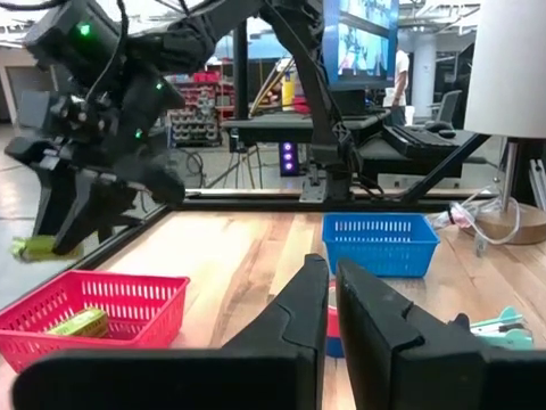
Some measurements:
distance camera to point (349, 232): 24.1 inches
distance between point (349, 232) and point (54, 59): 18.0 inches
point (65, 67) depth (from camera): 13.6 inches
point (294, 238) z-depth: 24.8 inches
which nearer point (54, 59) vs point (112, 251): point (54, 59)
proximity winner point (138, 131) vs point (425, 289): point (138, 131)
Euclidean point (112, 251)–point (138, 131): 12.2 inches
